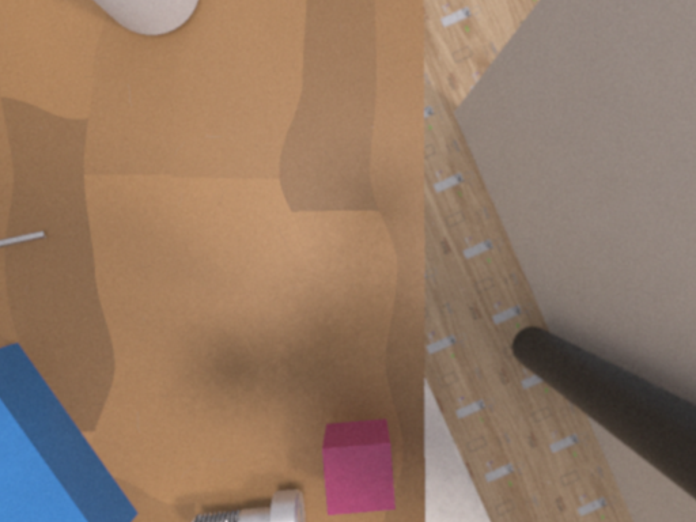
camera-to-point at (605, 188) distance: 595 millimetres.
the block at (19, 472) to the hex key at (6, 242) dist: 120 millimetres.
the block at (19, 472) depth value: 257 millimetres.
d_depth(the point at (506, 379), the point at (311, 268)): 809 millimetres.
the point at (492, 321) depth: 1087 millimetres.
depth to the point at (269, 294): 285 millimetres.
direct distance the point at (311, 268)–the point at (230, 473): 126 millimetres.
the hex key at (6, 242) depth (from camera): 282 millimetres.
